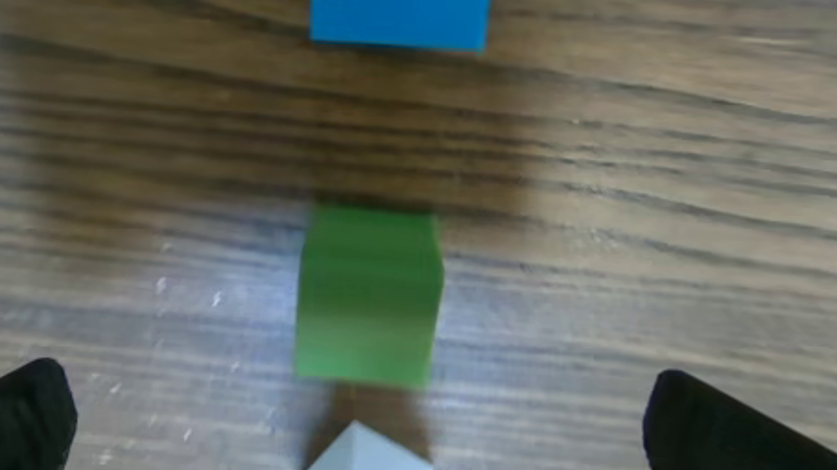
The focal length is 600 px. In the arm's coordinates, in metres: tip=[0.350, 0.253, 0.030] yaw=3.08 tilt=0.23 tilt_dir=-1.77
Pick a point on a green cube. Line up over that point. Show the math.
Green cube: at (367, 293)
Spot straight below the gripper: (364, 339)
Offset right in the picture ≈ 0.001 m
Offset up in the picture ≈ 0.010 m
Picture right, in the arm's axes = (cos(yaw), sin(yaw)) = (cos(3.08), sin(3.08)) = (-0.998, 0.062)
Picture up, in the arm's axes = (-sin(yaw), cos(yaw)) = (-0.062, -0.998)
Move = offset right * picture right + offset up * picture up = 0.001 * (-0.998, 0.062) + 0.010 * (-0.062, -0.998) = (-0.002, -0.010) m
Target = tip + move = (0.350, 0.253) + (-0.002, -0.010) = (0.348, 0.243) m
Distance to move = sqrt((-0.002)^2 + (-0.010)^2) = 0.010 m
Already lined up (within 0.02 m)? 0.010 < 0.02, so yes
